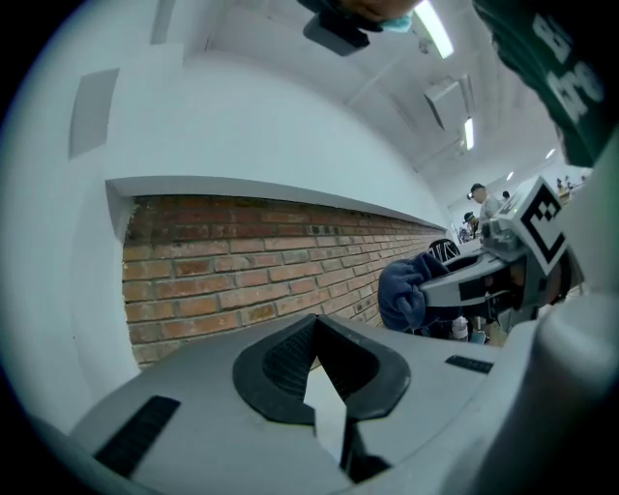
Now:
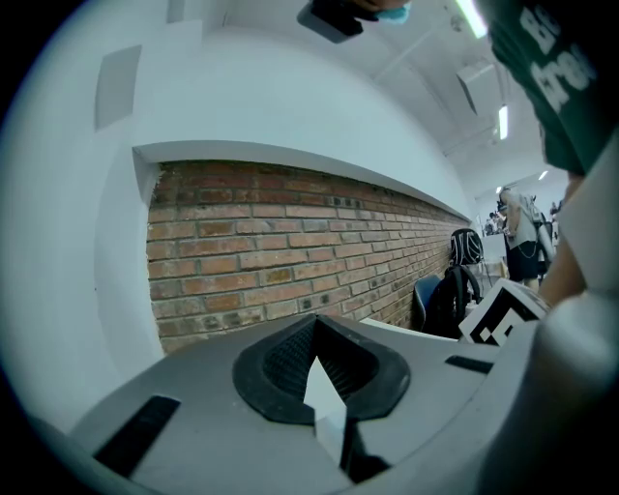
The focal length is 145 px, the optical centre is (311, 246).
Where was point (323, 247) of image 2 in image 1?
[305, 278]
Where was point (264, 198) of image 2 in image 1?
[241, 233]
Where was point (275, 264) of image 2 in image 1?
[256, 301]
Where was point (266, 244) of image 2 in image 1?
[246, 280]
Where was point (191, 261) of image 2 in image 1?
[169, 303]
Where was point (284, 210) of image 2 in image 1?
[263, 243]
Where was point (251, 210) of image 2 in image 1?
[229, 246]
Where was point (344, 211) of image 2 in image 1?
[323, 239]
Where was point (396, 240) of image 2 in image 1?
[376, 261]
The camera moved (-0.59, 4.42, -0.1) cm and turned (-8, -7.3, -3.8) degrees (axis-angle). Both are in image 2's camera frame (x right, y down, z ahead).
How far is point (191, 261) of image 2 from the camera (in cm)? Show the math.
In image 1: (169, 303)
Lens distortion: too large to triangulate
Depth by eye ~ 37.2 cm
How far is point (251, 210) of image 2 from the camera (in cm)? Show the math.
In image 1: (229, 246)
Lens distortion: too large to triangulate
Depth by eye ~ 48.3 cm
